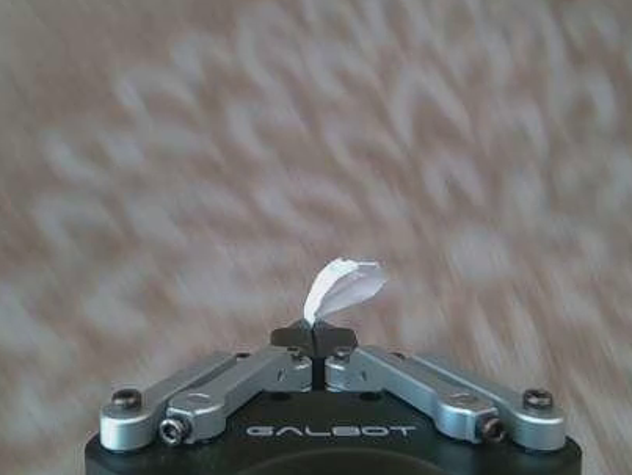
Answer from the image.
Q1. Give the depth of the spot at pixel (358, 38) relative to the camera. Reply in plain English.
A1. 377 mm, roughly.

Q2. Give the depth of the spot at pixel (276, 21) relative to the camera. Reply in plain English.
A2. 385 mm, roughly.

Q3. Give the depth of the spot at pixel (383, 337) relative to the camera. Reply in plain English.
A3. 272 mm, roughly.

Q4. Give the depth of the spot at pixel (38, 41) relative to the camera. Reply in plain English.
A4. 371 mm, roughly.

